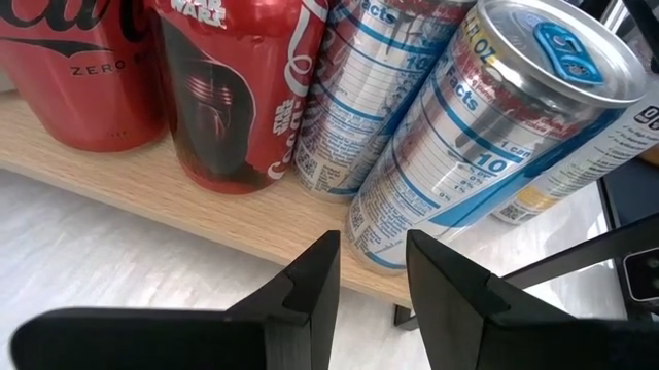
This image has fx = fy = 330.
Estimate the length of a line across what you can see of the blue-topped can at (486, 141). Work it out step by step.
Physical size ≈ 5.2 cm
Edge pixels: (433, 68), (520, 187)
Size in the image = sqrt((520 - 433)^2 + (187 - 68)^2) = 147 px
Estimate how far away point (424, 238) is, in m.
0.096
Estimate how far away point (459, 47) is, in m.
0.099
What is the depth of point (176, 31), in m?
0.103
